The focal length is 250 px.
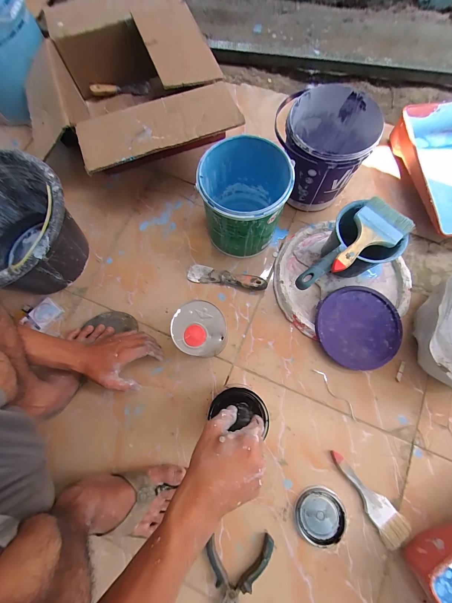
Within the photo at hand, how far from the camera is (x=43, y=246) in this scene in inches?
17.65

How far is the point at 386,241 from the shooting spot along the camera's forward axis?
1.523 ft

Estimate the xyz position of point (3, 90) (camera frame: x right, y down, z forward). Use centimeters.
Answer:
(-62.6, -59.4, 68.8)

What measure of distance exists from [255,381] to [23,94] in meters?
1.026

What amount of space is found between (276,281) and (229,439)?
0.379 m

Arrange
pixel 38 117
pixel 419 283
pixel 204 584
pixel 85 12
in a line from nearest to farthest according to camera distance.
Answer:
pixel 204 584 → pixel 419 283 → pixel 38 117 → pixel 85 12

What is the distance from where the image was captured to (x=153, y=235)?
2.133ft

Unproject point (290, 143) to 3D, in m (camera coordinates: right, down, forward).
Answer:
(0.133, -0.325, 0.505)

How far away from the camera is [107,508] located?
0.427 m

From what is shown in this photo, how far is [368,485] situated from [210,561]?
0.334 meters

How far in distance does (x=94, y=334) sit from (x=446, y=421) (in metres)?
0.786

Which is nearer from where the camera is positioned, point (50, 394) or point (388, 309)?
point (50, 394)

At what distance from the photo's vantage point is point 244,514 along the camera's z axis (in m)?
0.477

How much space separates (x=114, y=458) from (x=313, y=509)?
0.412 metres

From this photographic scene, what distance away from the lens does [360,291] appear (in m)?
0.558

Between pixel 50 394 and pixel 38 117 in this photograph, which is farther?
pixel 38 117

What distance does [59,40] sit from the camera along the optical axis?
2.184 ft

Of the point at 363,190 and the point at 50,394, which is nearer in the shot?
the point at 50,394

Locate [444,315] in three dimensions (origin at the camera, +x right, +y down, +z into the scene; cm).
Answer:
(41.0, 2.6, 46.0)

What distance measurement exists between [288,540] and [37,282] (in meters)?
0.743

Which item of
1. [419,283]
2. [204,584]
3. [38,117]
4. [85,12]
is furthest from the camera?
[85,12]

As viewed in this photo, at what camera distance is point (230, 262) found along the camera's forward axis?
621 millimetres

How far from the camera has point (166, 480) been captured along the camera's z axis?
47.1 centimetres
